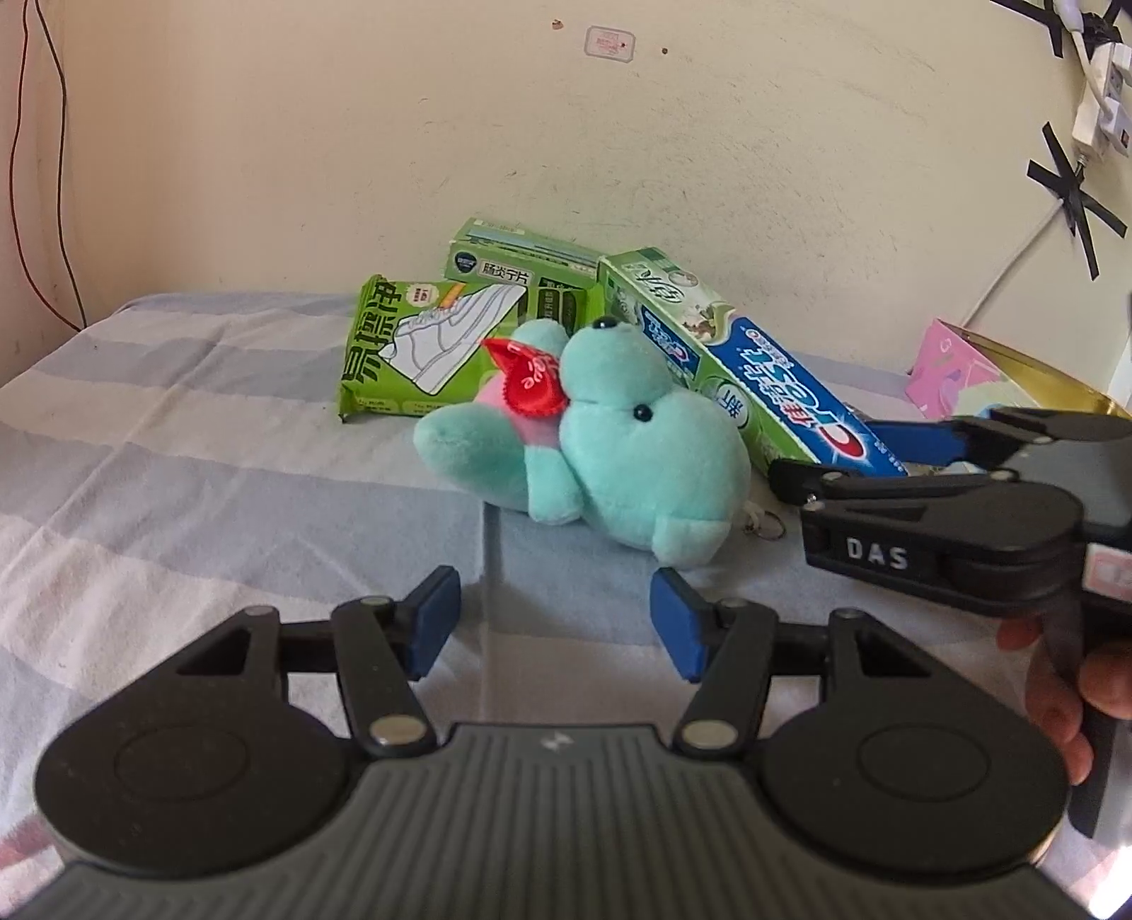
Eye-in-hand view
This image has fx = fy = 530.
### Suppose a depth sensor read the green wipes pack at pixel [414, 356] as exactly as far away as the teal plush toy, and the reading for the teal plush toy was accurate. Was the reading for the green wipes pack too low or too high?
too low

### Cropping steadily from the left border, which object starts losing pixels first: the green wipes pack or the teal plush toy?
the green wipes pack

### Suppose a gust pushed the green wipes pack leftward in the camera's view. Would that bring it nearer to the teal plush toy side to side?
no

